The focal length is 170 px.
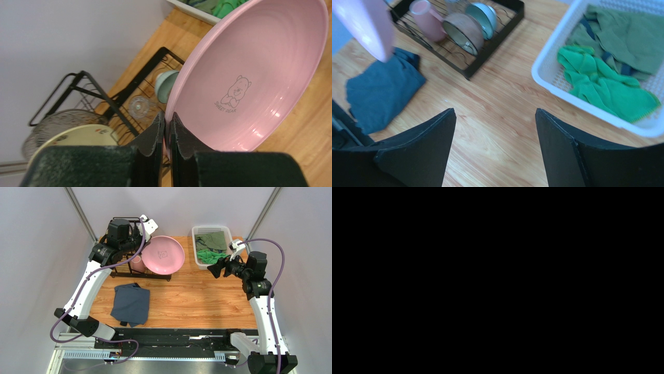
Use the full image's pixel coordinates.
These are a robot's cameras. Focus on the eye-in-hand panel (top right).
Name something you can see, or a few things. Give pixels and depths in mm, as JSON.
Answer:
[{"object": "pink mug", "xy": [425, 19], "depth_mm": 480}, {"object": "paler teal bowl", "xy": [483, 14], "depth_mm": 463}]

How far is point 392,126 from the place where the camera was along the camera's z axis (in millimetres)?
490

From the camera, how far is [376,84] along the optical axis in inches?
19.90

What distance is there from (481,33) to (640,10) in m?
0.42

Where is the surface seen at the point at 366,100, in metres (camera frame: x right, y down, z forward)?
(-0.393, 0.023, 0.501)

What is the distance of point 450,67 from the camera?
0.54 meters

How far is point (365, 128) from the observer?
0.46 metres

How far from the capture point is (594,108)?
320 millimetres

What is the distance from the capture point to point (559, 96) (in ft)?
1.12

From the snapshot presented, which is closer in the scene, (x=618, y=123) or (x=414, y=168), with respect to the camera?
(x=414, y=168)

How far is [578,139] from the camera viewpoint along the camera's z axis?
0.08 meters

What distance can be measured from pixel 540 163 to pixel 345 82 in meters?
0.69

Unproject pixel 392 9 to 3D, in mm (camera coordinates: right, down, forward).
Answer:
(-366, -296, 586)

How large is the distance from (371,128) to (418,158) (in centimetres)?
49.8

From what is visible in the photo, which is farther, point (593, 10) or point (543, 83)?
point (593, 10)

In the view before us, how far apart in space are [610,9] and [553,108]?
31.1 centimetres

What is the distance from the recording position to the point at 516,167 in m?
0.40

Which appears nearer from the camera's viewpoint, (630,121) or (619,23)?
(630,121)
